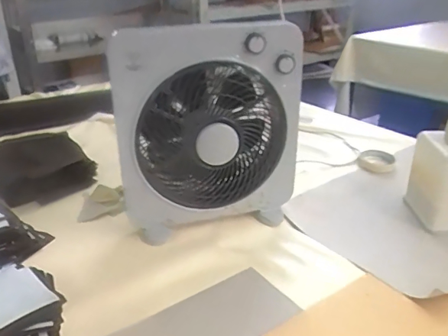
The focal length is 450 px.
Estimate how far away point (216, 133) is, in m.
0.770
